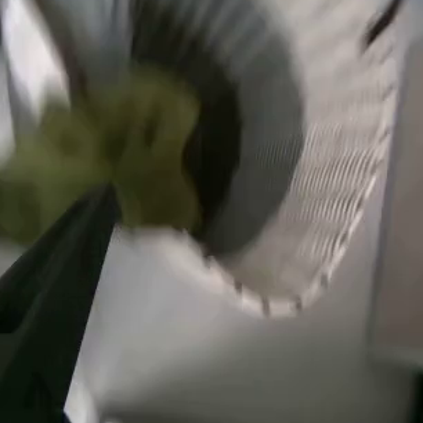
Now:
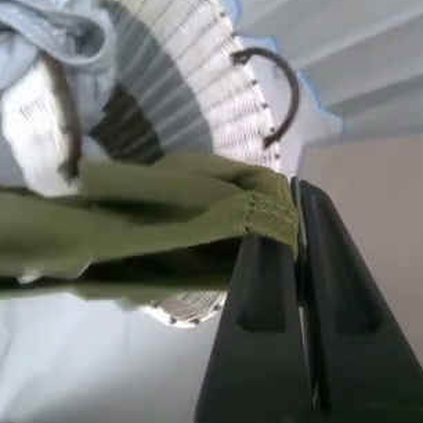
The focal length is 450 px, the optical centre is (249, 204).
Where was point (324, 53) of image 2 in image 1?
out of view
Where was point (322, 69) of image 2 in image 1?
out of view
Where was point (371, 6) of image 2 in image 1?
out of view
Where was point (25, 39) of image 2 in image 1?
out of view
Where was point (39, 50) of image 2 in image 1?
out of view
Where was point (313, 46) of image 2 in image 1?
out of view
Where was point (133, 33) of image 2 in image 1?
out of view
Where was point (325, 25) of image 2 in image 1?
out of view
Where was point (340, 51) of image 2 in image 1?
out of view
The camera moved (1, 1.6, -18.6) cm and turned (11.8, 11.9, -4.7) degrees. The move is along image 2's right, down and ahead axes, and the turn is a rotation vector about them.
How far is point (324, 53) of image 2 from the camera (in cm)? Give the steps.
Same point in image 1: out of view, so can't triangulate
Depth by eye ≈ 133.8 cm
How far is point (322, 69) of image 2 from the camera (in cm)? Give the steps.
Same point in image 1: out of view, so can't triangulate
Depth by eye ≈ 147.2 cm
